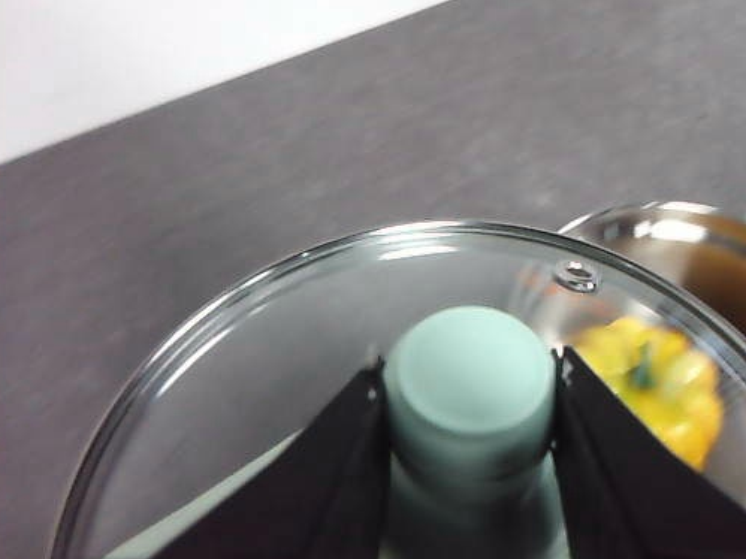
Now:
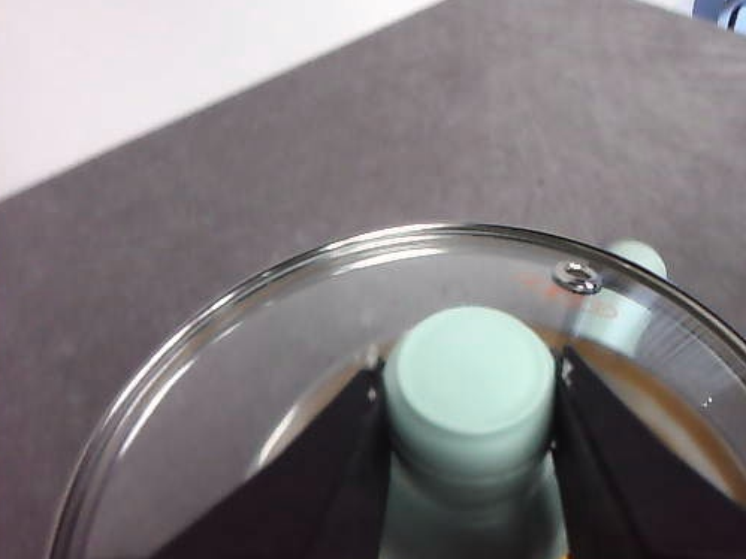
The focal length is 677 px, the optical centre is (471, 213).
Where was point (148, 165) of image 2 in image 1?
[373, 56]
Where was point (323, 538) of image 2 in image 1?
on the gripper
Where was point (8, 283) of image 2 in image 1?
[274, 134]
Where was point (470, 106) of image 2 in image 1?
[644, 40]
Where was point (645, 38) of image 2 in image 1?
out of view
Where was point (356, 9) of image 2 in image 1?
out of view
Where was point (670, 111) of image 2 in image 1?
out of view
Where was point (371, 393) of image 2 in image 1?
on the gripper
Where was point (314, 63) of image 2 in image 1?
out of view
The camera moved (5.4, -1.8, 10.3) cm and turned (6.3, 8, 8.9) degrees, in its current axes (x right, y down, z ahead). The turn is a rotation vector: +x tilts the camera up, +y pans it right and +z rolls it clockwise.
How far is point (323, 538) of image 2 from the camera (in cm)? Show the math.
In image 1: it moves with the camera, so can't triangulate
Depth ≈ 7.5 cm
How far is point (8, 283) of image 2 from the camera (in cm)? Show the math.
In image 1: (274, 134)
Lens distortion: small
Corrected for the turn = (274, 134) rotated by (-6.3, -8, -8.9) degrees = (163, 247)
Disparity in x = 163 − 8 = 155 px
Pixels from centre = 163 − 471 = -308 px
Depth = (focal length × move right − pixels from centre × move ahead) ÷ disparity = (677 × 5.4 − (-308) × 10.3) ÷ 155 = (3655.8 − (-3172.4)) ÷ 155 = 6828.2 ÷ 155 = 44.1 cm
